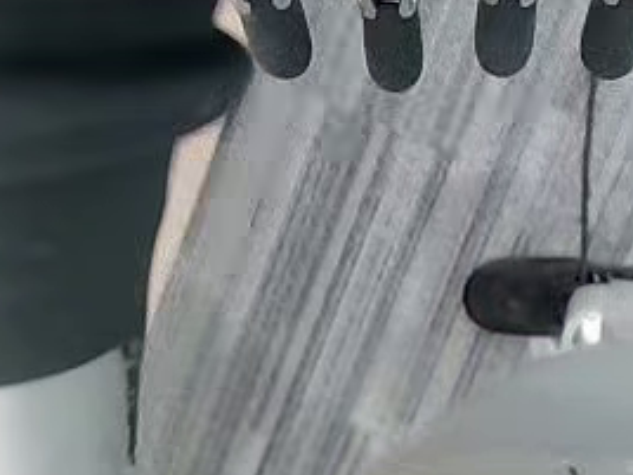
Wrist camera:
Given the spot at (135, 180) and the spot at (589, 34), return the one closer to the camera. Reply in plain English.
Going with the spot at (135, 180).
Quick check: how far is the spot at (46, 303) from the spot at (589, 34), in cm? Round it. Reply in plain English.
That's roughly 14cm.
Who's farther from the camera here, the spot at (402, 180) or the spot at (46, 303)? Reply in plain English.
My answer is the spot at (402, 180).
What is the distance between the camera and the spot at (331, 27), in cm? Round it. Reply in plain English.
64cm, roughly.
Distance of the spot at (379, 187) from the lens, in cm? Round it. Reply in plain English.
Somewhere near 64cm.
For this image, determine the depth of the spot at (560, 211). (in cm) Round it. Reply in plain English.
Looks like 59cm.
